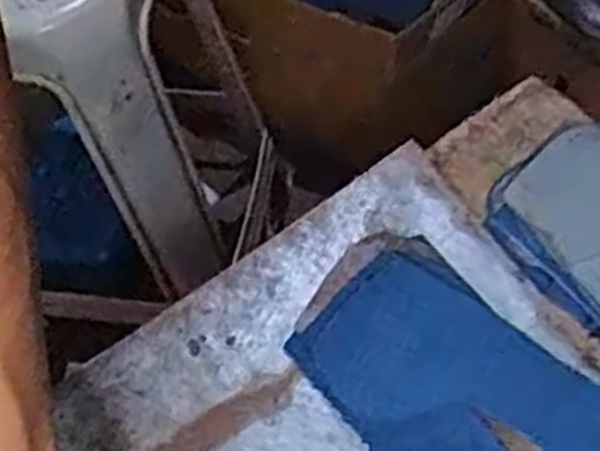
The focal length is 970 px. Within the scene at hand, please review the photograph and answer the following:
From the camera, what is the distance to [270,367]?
0.390 metres

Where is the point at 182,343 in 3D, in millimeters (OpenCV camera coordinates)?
(-48, 49, 396)

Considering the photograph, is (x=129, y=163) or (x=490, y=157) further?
(x=129, y=163)

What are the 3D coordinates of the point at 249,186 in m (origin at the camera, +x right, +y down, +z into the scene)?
(-0.078, -0.059, 1.506)

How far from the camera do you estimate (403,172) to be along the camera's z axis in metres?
0.427

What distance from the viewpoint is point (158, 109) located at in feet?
3.330

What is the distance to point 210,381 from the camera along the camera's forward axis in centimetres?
38.7

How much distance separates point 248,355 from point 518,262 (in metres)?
0.118

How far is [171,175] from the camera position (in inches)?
41.71

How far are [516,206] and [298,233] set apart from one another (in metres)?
0.092

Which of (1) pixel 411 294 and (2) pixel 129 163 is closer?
(1) pixel 411 294

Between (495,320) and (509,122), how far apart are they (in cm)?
10.9

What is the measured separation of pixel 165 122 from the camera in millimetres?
1041

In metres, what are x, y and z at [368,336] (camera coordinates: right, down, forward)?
(0.028, 0.045, 0.387)

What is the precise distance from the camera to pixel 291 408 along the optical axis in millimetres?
380

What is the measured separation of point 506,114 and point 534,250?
7.8 cm

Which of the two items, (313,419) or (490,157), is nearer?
(313,419)

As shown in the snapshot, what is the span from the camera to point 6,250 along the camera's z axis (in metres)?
0.255

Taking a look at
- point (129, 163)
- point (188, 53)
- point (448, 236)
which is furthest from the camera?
point (188, 53)

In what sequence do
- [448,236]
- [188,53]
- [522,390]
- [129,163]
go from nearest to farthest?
[522,390], [448,236], [129,163], [188,53]

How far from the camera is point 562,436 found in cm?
36.0

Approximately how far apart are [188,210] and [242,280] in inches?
27.07

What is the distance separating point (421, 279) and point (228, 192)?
3.745ft
